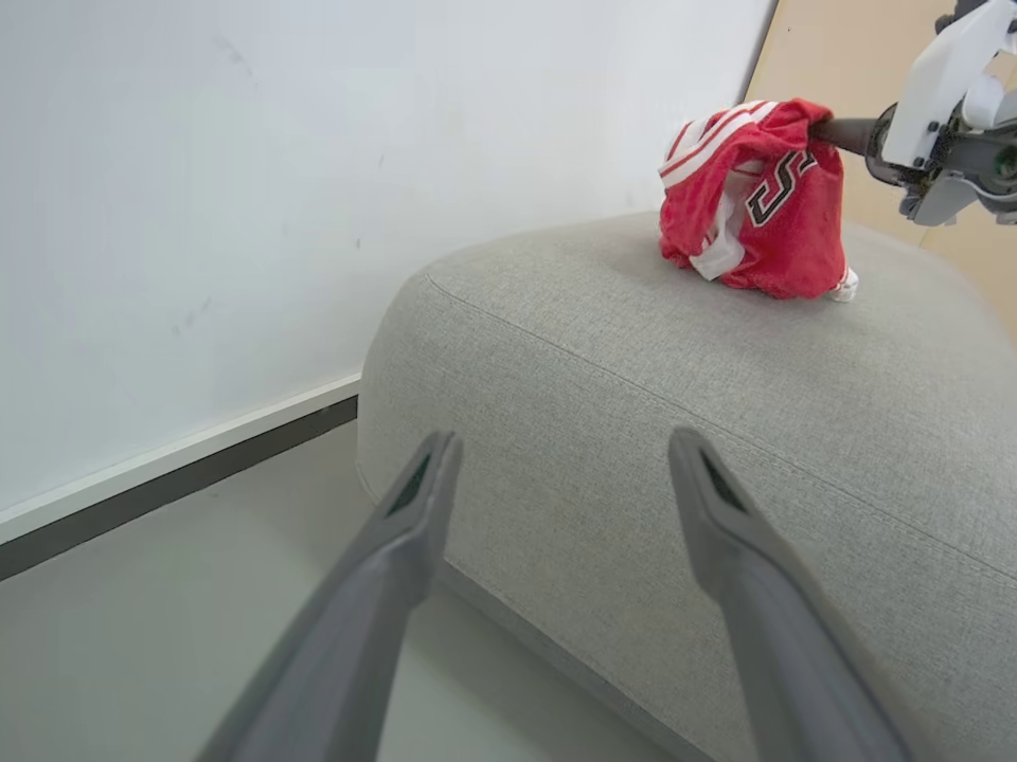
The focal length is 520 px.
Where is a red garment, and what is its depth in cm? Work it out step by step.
Pixel: (750, 215)
Endpoints: (747, 103), (754, 287)
Size in pixels = sqrt((754 - 747)^2 + (287 - 103)^2) = 184 px
Real size: about 13.3 cm
Distance from the camera = focal length * real size / size in pixels = 520 * 13.3 / 184 = 37.6 cm
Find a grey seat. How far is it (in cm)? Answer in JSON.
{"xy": [563, 347], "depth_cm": 35.1}
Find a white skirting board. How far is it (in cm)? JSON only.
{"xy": [6, 525], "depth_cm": 41.6}
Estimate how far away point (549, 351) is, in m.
0.352
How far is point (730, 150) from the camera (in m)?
0.356
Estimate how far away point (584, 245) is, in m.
0.457
